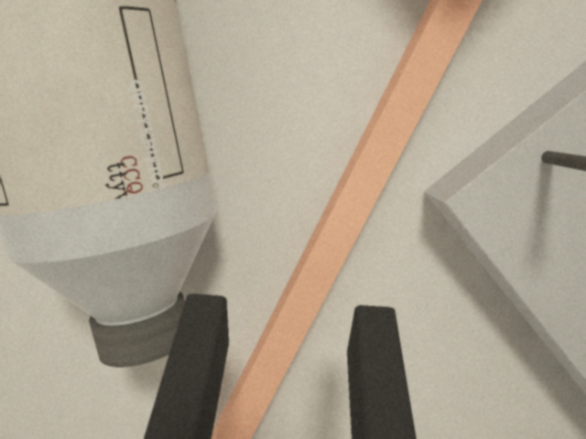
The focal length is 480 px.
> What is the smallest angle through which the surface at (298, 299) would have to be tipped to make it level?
0 deg
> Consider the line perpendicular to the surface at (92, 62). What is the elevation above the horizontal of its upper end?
66 deg
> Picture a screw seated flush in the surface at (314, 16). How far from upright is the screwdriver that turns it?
0 deg
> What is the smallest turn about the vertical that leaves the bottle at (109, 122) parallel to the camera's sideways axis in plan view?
81 deg
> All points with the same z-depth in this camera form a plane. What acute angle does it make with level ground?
13 deg
